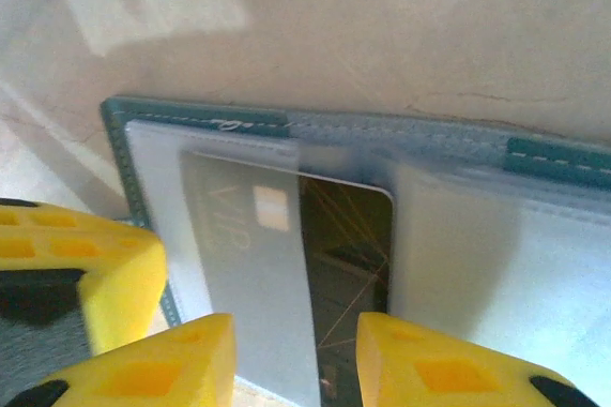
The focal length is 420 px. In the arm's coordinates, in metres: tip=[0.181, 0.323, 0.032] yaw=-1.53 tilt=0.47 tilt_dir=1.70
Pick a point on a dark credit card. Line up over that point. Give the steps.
Dark credit card: at (347, 271)
Going straight down, the gripper lands at: (317, 296)
Error right in the image ≈ 0.007 m
Error up in the image ≈ 0.011 m
Image right, in the arm's axes = (cos(yaw), sin(yaw)) = (cos(-1.53), sin(-1.53)) = (0.041, -0.999)
Image up, in the arm's axes = (-sin(yaw), cos(yaw)) = (0.999, 0.041)
Move = error right · image right + error up · image up = 0.007 · (0.041, -0.999) + 0.011 · (0.999, 0.041) = (0.011, -0.007) m
Target = tip + move = (0.181, 0.323) + (0.011, -0.007) = (0.192, 0.316) m
Distance to move = √(0.011² + (-0.007)²) = 0.013 m
Lined up before moving (within 0.02 m)? 0.013 < 0.02, so yes
